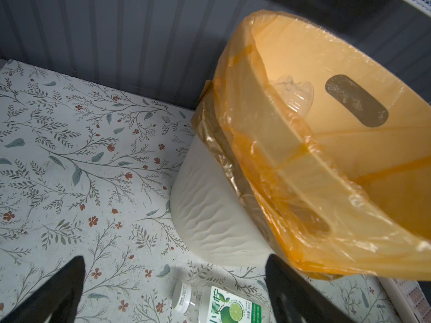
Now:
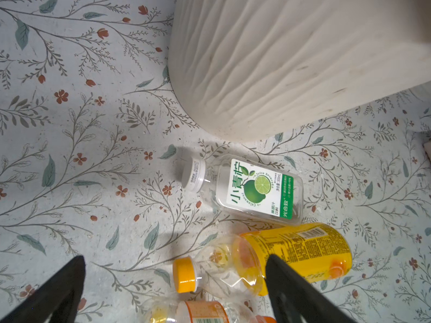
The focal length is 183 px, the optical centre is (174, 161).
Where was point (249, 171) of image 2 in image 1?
[225, 298]
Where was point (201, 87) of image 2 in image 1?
[191, 231]
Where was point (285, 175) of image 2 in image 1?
[254, 304]
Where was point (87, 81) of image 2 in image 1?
[113, 210]
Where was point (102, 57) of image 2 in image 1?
[125, 192]
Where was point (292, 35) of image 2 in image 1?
[235, 238]
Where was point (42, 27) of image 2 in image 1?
[90, 171]
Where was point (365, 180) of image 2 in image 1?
hidden
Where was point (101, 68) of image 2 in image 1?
[123, 200]
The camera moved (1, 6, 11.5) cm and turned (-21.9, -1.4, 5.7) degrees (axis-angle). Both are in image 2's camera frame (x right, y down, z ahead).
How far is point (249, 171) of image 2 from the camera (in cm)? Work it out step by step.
Match in image 1: (225, 298)
Lens distortion: small, but non-square pixels can throw off triangulation
Estimated depth ≈ 22.8 cm
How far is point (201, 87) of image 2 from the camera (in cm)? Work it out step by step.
Match in image 1: (191, 231)
Lens distortion: small, but non-square pixels can throw off triangulation
Estimated depth ≈ 19.9 cm
